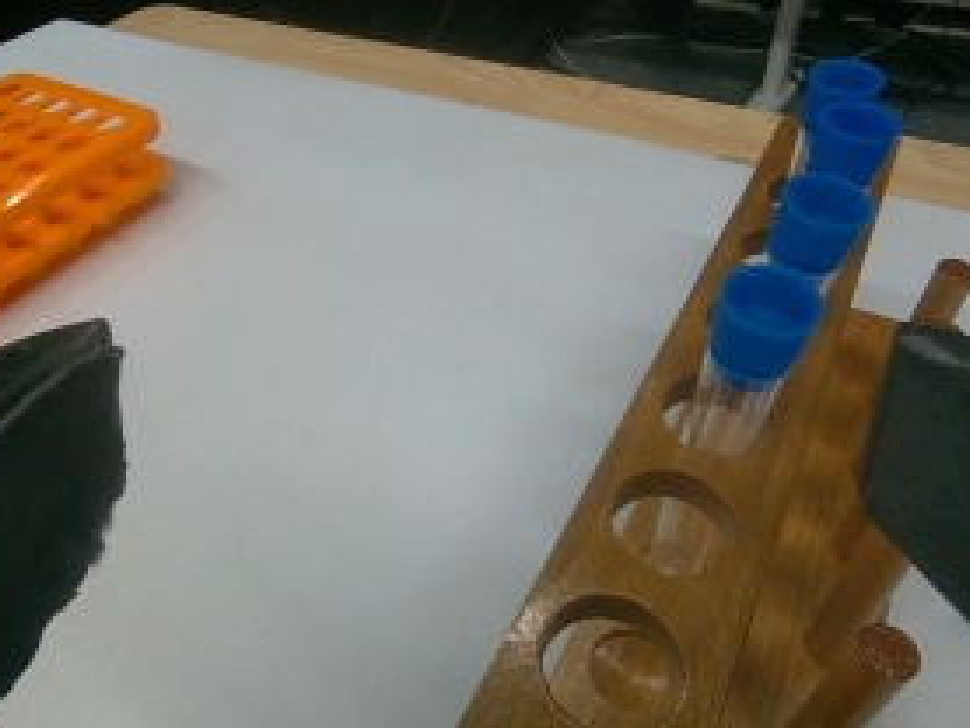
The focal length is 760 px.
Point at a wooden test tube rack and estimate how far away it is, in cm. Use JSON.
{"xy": [688, 621], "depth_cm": 12.7}
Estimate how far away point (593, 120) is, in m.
0.468
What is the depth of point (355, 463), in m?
0.265
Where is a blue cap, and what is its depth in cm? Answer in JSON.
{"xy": [772, 306], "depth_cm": 13.0}
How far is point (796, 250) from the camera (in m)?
0.147
